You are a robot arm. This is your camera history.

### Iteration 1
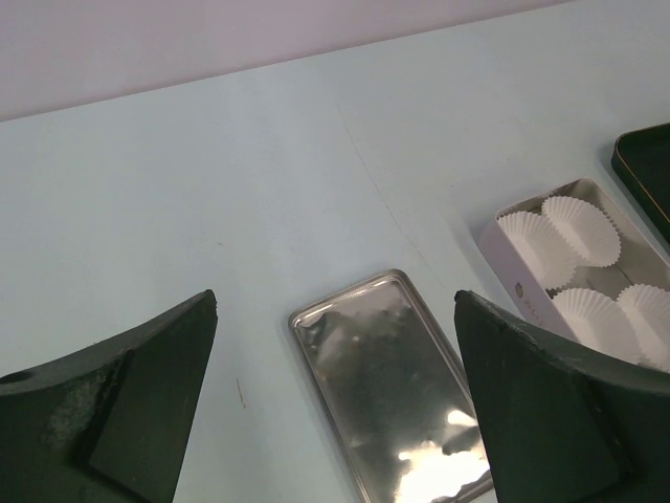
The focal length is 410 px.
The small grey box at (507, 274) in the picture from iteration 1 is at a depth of 38.0 cm.

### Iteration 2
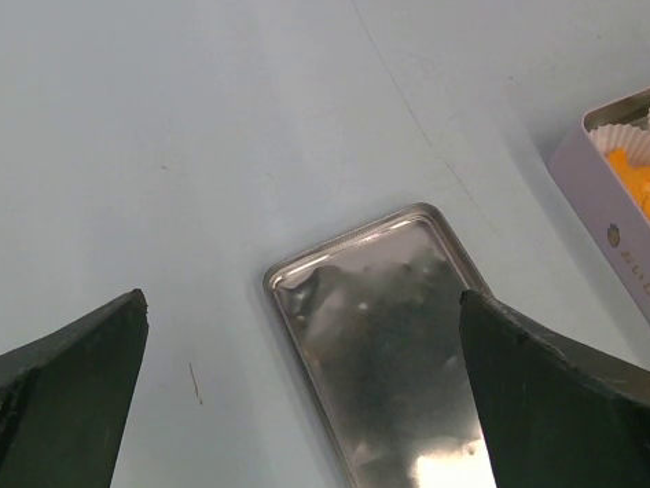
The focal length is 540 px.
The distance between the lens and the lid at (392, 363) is 31.3 cm.
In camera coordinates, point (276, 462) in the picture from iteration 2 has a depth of 29.4 cm.
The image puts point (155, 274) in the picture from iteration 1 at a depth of 39.3 cm.
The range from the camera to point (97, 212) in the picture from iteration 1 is 42.3 cm.
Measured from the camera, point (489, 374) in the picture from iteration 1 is 11.5 cm away.
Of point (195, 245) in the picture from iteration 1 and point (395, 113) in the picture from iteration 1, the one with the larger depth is point (395, 113) in the picture from iteration 1.
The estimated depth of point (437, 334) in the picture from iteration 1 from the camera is 36.8 cm.
